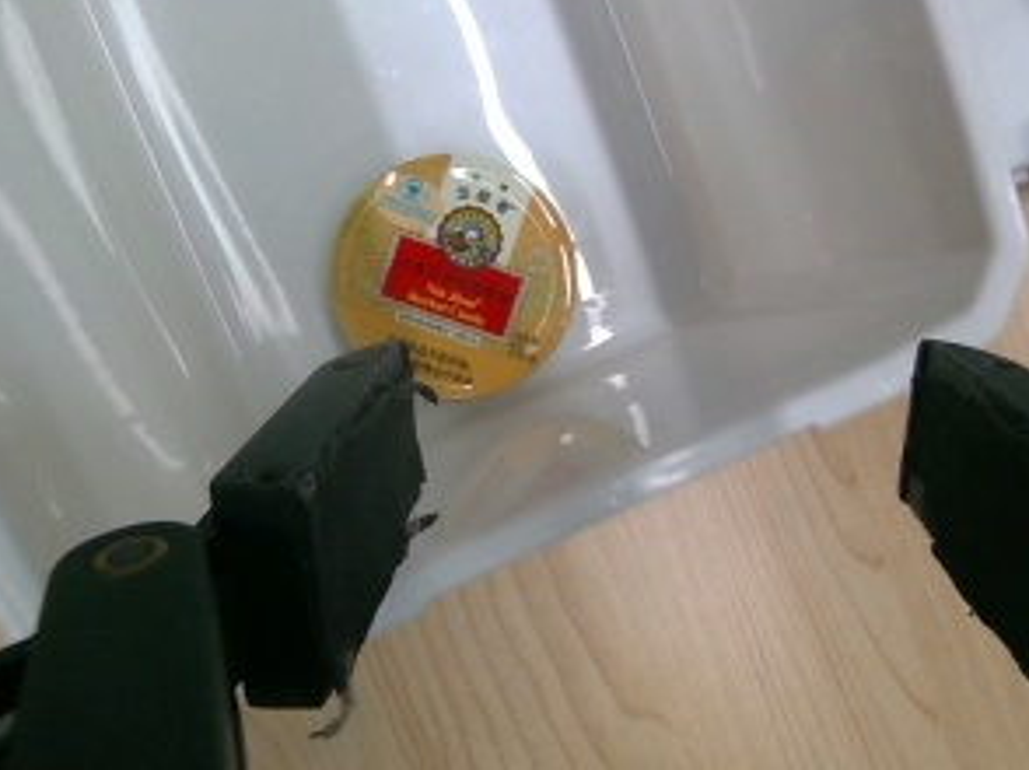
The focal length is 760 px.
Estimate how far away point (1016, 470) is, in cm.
7.8
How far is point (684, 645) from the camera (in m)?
0.262
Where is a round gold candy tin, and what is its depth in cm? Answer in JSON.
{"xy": [456, 250], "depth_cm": 22.6}
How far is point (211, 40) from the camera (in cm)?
22.5
